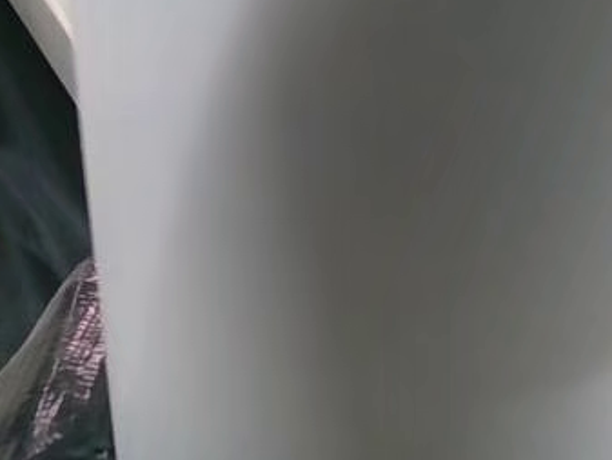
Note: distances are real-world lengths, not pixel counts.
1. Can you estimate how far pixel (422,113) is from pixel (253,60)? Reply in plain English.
roughly 1.1 centimeters
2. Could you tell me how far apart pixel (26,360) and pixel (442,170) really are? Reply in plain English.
Somewhere around 4.4 centimeters.
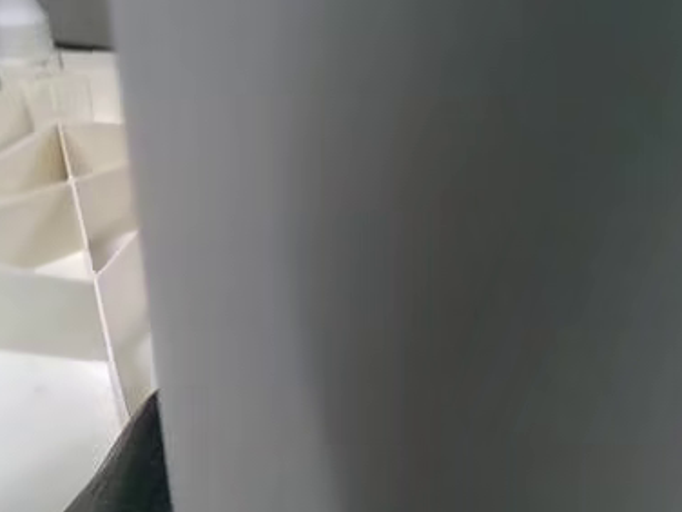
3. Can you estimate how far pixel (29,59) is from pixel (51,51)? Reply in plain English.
roughly 1.6 centimeters
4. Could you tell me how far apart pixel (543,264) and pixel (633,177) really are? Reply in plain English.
Somewhere around 0.7 centimeters.
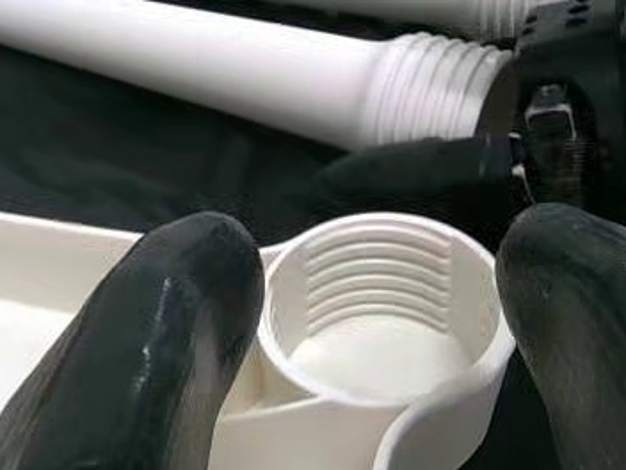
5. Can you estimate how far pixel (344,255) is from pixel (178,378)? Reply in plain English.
roughly 11.5 centimeters
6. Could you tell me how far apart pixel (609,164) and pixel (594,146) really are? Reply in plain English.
Somewhere around 0.7 centimeters.
